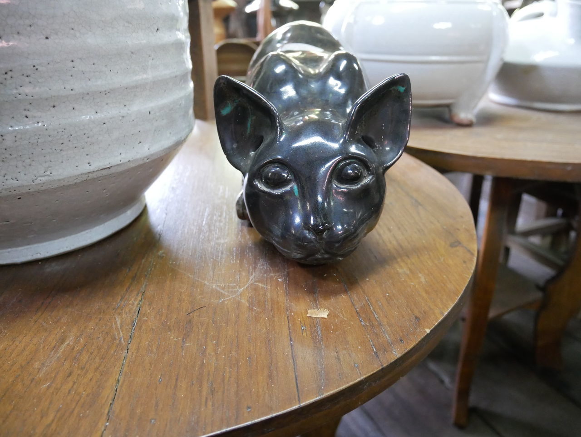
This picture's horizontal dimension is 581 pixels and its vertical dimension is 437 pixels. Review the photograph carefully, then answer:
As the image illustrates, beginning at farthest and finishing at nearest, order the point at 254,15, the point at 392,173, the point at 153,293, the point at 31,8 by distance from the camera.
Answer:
the point at 254,15 > the point at 392,173 > the point at 153,293 > the point at 31,8

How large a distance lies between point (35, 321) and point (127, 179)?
0.13 meters

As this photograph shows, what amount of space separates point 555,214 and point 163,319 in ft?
5.08

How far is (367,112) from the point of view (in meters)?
0.37

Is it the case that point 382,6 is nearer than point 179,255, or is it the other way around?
point 179,255

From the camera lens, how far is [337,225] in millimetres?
334

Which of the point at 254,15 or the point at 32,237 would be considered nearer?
the point at 32,237

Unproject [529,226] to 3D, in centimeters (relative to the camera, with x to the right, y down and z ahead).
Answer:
(73, 3, 130)

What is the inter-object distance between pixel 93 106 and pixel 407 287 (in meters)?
0.29

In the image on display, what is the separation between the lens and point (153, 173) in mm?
402

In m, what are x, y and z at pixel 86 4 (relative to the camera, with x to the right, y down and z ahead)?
(-0.14, -0.15, 0.29)

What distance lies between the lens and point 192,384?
0.88ft

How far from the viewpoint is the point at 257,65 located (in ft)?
1.61

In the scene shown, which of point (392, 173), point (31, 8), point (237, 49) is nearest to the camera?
point (31, 8)

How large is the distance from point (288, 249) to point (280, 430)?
14cm

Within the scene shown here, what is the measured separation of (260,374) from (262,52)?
0.42 metres

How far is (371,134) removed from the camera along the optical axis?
1.25 ft

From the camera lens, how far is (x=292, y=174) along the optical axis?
344 millimetres

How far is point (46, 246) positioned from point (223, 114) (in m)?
0.21

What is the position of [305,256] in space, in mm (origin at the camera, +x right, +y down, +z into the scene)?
(12, 31, 352)

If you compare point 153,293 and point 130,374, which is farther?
point 153,293

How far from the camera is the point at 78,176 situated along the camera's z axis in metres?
0.32

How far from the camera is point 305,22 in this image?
0.55 meters
